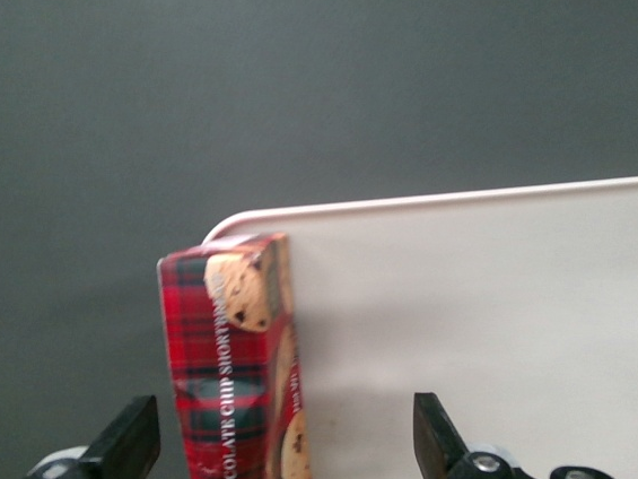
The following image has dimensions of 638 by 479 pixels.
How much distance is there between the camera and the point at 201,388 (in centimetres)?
14.9

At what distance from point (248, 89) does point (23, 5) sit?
13.7 cm

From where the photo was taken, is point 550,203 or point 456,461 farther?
point 550,203

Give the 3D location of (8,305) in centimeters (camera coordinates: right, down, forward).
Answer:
(-18.7, 4.0, 25.9)

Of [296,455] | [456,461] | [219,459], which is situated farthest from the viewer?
[296,455]

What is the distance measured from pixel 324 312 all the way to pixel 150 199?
0.397 feet

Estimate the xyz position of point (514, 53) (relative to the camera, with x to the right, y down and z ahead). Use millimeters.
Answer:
(109, -103, 248)

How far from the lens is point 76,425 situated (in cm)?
26.2

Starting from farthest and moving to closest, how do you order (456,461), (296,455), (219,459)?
(296,455), (219,459), (456,461)

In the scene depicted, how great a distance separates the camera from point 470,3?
24.7cm

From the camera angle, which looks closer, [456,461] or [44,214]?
[456,461]

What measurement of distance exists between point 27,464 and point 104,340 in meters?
0.10

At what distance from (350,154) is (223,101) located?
7.9cm

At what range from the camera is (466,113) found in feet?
0.82

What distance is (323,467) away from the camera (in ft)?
0.85

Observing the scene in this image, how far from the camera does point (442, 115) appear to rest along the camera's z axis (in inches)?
9.84

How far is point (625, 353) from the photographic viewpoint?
255mm

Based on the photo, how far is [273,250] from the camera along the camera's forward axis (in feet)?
0.64

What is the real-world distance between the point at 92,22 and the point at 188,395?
0.22 meters

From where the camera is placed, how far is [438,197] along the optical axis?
0.819 ft

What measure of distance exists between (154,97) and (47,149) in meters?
0.07

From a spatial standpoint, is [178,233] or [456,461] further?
[178,233]

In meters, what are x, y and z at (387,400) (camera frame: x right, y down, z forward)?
(0.041, 0.096, 0.258)
